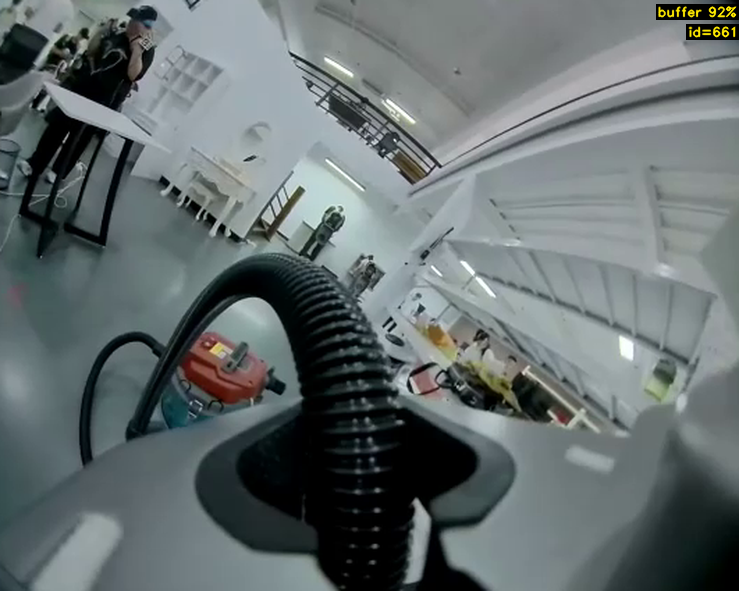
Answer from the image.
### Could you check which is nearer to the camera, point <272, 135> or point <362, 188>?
Point <272, 135>.

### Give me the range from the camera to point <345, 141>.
3.86 m.

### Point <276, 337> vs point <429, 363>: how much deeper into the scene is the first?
0.51 m.

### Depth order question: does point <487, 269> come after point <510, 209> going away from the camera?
Nope.

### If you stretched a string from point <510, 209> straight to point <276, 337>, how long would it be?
3.05 m.

